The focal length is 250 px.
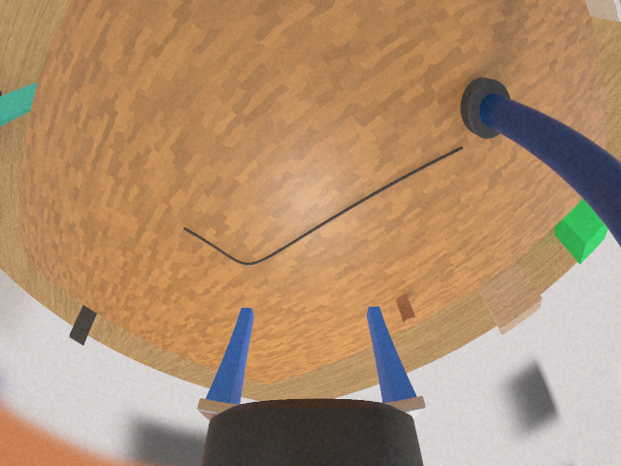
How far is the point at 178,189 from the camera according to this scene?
0.315m

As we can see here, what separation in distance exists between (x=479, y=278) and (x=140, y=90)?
767mm

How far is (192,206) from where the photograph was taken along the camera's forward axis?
335mm

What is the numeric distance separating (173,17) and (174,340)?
745 millimetres

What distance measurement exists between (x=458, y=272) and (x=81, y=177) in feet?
2.517

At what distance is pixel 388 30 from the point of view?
0.673 feet

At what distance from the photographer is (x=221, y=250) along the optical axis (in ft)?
1.279

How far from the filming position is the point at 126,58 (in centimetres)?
18.9

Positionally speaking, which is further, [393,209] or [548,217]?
[548,217]

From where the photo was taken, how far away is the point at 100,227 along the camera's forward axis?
0.339 meters

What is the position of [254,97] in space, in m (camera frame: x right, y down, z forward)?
(-0.065, -0.157, 0.251)

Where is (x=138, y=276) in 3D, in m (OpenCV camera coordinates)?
(-0.360, 0.090, 0.422)

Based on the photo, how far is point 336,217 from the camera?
36.9cm

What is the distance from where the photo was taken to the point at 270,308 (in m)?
0.505

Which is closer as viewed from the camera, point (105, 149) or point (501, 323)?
point (105, 149)

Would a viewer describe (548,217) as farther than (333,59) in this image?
Yes

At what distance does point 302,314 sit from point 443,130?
450 millimetres
